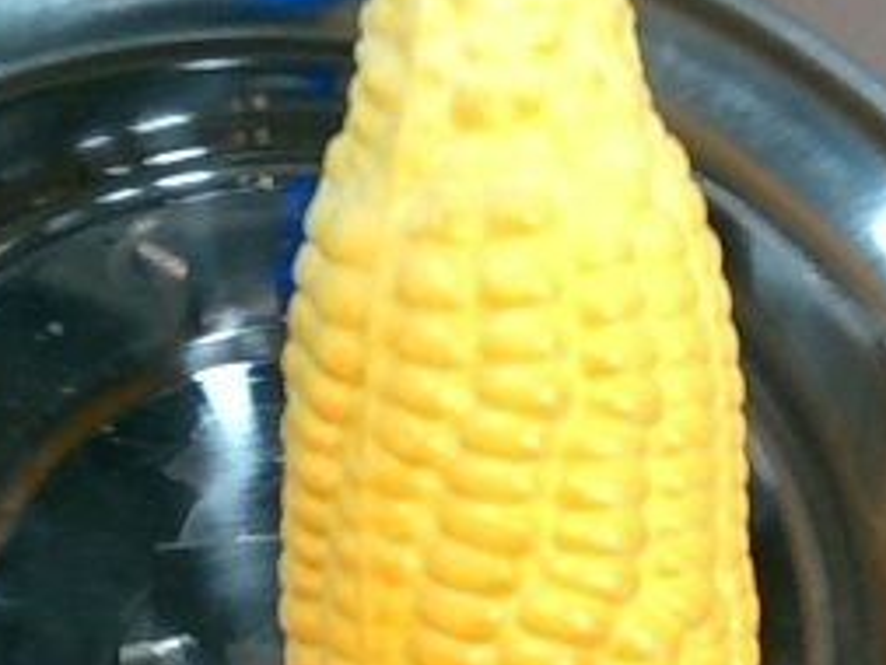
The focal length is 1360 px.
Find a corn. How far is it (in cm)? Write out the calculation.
Location: (520, 586)
Edges: (284, 514), (743, 497)
Apparent size = √((743 − 284)² + (514 − 497)²) = 459 px
Real size ≈ 4.1 cm
Distance = focal length × real size ÷ apparent size = 1360 × 4.1 ÷ 459 = 12.1 cm
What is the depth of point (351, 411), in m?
0.115
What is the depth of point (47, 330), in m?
0.222
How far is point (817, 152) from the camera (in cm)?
18.9
